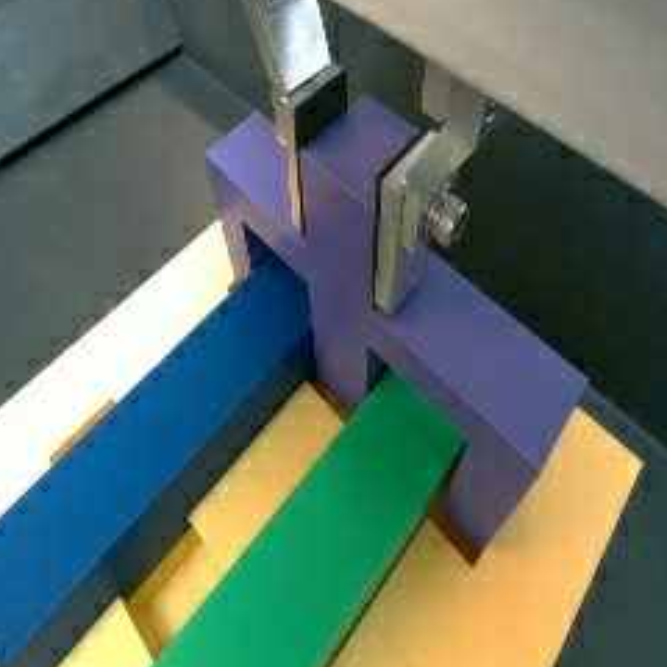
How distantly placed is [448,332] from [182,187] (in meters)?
0.282

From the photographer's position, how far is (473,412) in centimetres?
13.0

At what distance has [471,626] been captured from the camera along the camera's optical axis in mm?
164

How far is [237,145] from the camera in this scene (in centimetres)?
18.4

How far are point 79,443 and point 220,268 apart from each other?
0.333 feet

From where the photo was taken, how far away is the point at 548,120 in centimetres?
6.8

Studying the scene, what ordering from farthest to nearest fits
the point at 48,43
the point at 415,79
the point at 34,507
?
the point at 48,43, the point at 415,79, the point at 34,507

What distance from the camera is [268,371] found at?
183 millimetres

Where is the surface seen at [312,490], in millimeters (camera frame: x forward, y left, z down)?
(161, 8, 44)

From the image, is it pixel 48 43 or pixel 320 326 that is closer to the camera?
pixel 320 326

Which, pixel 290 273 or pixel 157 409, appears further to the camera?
pixel 290 273

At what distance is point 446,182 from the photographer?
0.111 metres

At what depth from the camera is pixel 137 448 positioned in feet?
0.549

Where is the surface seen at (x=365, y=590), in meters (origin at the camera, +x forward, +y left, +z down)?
(0.147, -0.011, 0.066)

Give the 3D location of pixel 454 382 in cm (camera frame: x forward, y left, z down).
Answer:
(13.3, -3.7, 1.1)

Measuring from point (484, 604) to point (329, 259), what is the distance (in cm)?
11.6

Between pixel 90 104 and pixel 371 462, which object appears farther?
pixel 90 104

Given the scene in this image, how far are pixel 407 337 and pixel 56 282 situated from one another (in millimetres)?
284

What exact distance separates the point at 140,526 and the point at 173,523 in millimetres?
20

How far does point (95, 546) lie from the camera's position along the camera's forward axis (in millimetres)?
151

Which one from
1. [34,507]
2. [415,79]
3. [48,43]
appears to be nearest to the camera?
[34,507]

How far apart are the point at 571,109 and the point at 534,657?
15.4 centimetres

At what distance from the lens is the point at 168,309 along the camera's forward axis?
230 mm
